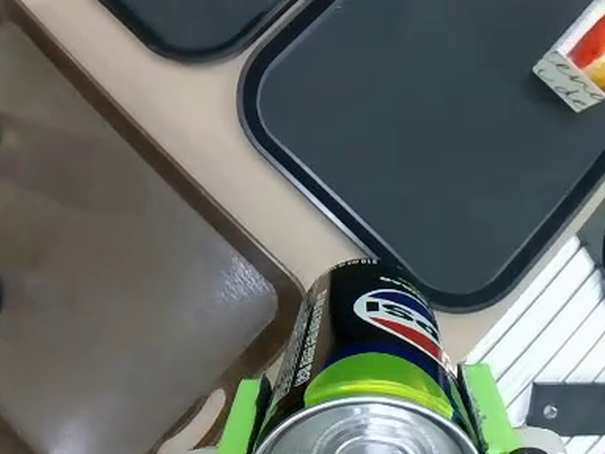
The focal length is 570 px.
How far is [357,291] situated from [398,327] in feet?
0.08

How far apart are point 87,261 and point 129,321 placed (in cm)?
5.7

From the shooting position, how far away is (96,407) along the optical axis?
0.42m

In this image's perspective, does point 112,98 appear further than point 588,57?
Yes

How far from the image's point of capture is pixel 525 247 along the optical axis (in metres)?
0.42

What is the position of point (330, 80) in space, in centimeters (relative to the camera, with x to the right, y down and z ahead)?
(2.1, -11.1, 42.3)

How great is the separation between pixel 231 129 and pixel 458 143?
0.17 m

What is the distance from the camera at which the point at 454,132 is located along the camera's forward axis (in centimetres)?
42.0

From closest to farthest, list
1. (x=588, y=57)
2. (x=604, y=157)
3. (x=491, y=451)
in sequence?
(x=491, y=451) < (x=588, y=57) < (x=604, y=157)

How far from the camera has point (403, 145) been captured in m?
0.42

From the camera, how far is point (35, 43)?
430 mm

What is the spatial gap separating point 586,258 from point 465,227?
0.23 meters

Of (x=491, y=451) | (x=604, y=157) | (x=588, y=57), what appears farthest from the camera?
(x=604, y=157)

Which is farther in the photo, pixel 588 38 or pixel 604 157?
pixel 604 157

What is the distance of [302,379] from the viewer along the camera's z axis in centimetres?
12.2

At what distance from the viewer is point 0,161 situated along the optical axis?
0.43 m

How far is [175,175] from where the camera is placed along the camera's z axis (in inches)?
16.67

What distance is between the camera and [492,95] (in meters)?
0.42

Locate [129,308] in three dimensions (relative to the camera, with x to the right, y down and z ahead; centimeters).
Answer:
(-13.4, 6.3, 42.3)

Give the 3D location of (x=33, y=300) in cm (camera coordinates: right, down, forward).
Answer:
(-21.9, 5.9, 42.5)

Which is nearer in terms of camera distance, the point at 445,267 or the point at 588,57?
the point at 588,57

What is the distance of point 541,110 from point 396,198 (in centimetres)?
13.9

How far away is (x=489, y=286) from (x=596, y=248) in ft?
0.72
